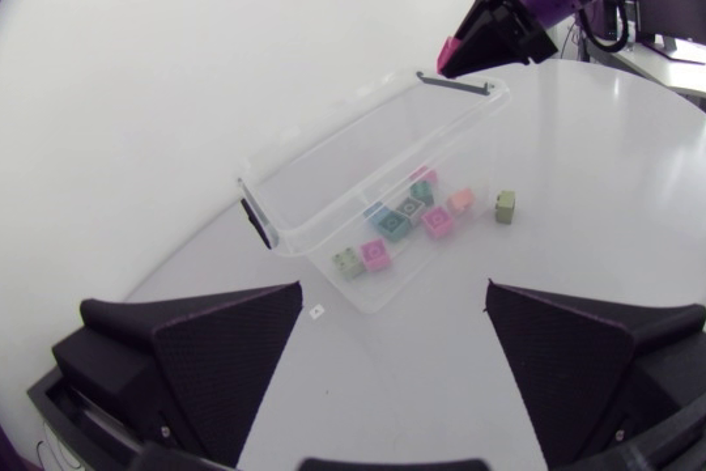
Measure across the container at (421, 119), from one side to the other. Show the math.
Actual size ≈ 22.9 cm
Opposite edges: (336, 108), (454, 241)
Apparent size = sqrt((454 - 336)^2 + (241 - 108)^2) = 178 px
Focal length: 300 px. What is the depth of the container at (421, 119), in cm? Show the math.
Distance from the camera = focal length * actual size / apparent size = 300 * 22.9 / 178 = 38.6 cm
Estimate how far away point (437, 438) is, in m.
0.22
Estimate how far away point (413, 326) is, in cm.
31.0
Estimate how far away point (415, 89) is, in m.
0.40
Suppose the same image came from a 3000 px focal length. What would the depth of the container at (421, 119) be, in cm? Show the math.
Distance from the camera = focal length * actual size / apparent size = 3000 * 22.9 / 178 = 386.0 cm
